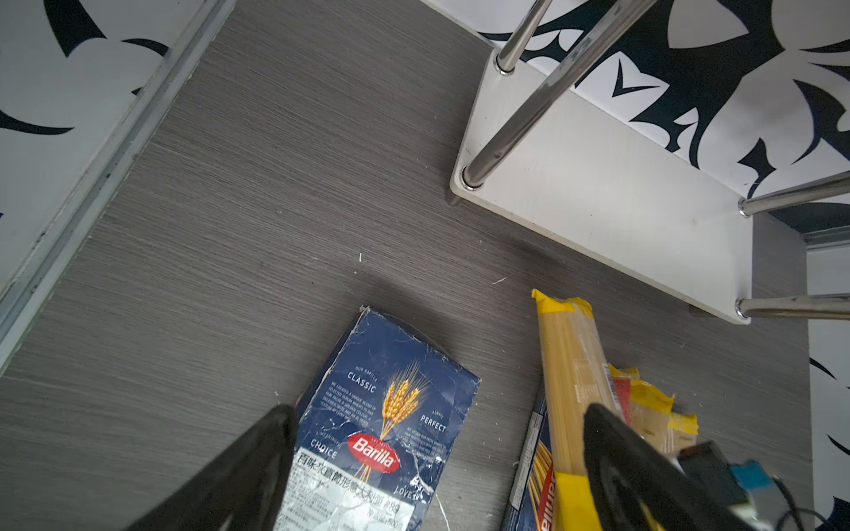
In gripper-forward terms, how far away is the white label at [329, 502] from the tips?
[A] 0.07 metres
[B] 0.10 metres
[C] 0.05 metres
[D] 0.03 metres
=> A
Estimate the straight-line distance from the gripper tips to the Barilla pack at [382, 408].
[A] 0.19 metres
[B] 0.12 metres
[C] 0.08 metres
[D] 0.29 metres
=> A
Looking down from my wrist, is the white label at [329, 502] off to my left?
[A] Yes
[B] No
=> A
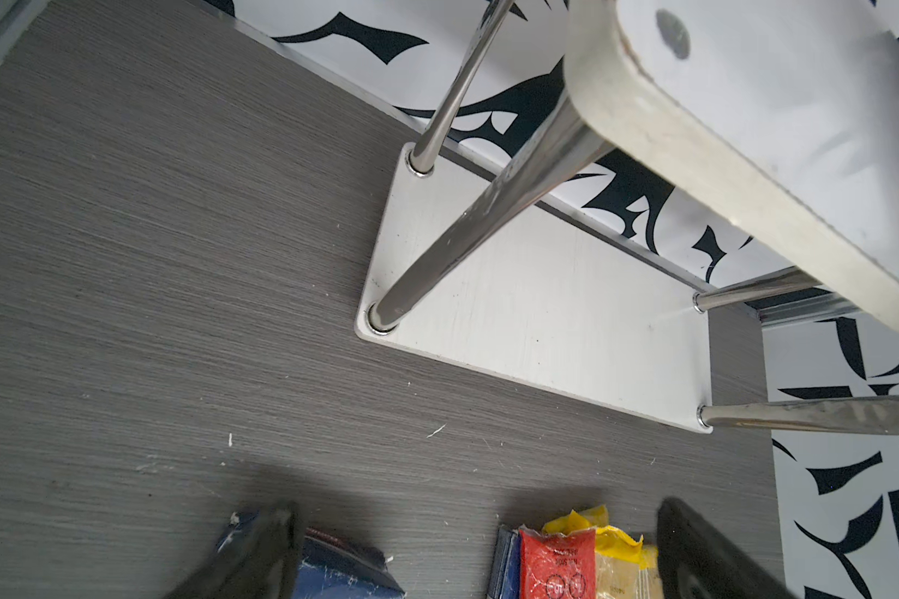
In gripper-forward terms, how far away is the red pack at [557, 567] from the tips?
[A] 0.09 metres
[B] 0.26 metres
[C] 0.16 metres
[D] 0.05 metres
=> C
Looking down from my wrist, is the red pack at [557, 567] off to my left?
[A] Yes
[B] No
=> B
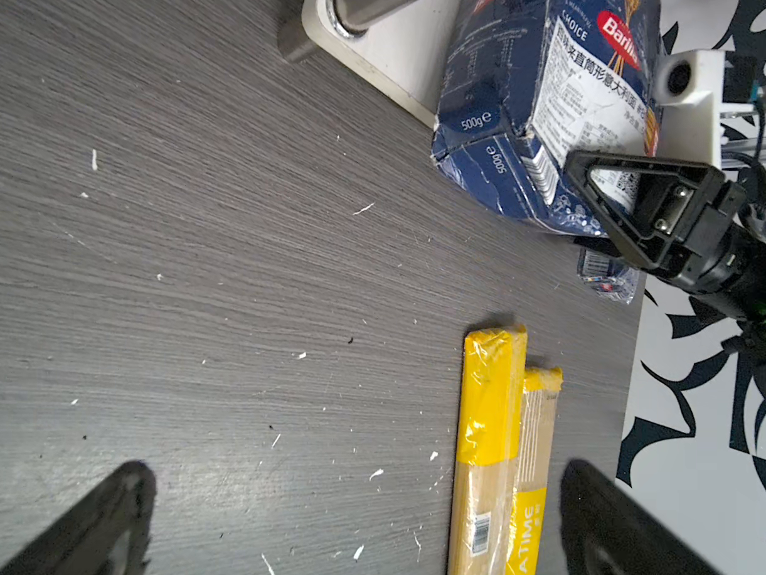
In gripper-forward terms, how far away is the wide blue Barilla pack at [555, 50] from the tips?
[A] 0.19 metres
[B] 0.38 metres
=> A
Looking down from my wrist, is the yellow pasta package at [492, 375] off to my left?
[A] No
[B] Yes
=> A
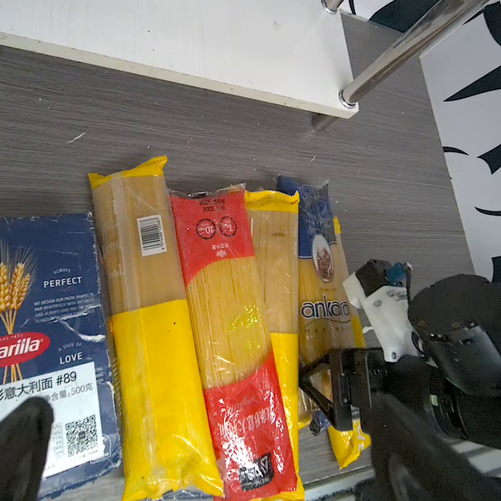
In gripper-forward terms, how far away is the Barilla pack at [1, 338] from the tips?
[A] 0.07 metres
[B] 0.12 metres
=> B
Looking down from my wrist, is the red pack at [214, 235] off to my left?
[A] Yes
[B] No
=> B
